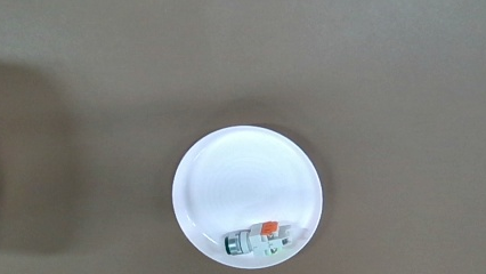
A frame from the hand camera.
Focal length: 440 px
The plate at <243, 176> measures 0.184 meters across.
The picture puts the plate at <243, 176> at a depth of 0.545 meters.
